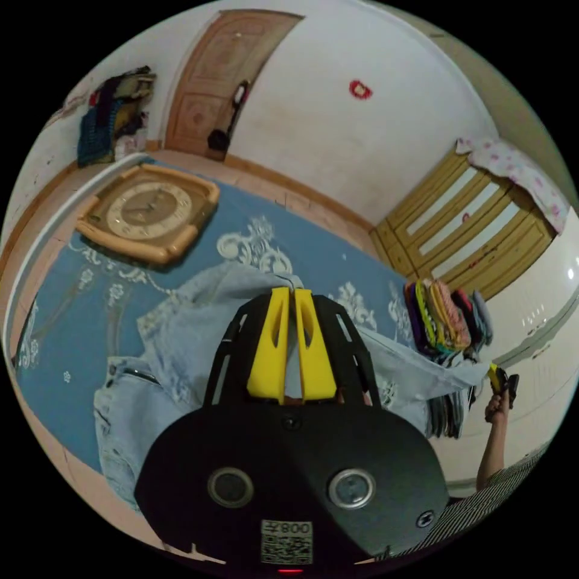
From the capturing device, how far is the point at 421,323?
0.844 meters

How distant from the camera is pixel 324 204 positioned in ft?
8.473

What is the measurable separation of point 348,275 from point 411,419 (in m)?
0.782

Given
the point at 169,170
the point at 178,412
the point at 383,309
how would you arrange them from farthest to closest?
the point at 383,309, the point at 169,170, the point at 178,412

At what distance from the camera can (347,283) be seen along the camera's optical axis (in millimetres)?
754

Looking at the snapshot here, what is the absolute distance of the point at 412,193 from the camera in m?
2.135

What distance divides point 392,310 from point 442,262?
5.517 ft

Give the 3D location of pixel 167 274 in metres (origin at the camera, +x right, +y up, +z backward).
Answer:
(-0.343, 0.058, -0.396)

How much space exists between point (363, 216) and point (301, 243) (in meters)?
2.710

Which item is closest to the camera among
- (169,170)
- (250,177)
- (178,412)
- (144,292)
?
(178,412)

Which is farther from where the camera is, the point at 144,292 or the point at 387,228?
the point at 387,228

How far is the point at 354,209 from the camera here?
266.4cm

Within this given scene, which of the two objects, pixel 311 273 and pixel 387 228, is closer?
pixel 311 273

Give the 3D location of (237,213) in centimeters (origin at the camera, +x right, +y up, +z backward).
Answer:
(-22.1, 33.9, -63.3)

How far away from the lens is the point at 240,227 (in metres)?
0.605

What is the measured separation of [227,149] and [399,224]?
9.634ft

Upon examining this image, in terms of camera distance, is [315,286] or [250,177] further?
[250,177]

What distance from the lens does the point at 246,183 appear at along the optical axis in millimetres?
1916

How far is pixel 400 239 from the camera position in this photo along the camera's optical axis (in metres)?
2.344

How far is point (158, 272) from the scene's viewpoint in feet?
1.256

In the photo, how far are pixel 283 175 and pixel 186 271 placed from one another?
2452 millimetres

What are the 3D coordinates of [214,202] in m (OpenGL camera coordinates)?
(-0.269, 0.322, -0.504)

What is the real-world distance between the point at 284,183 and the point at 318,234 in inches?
79.99
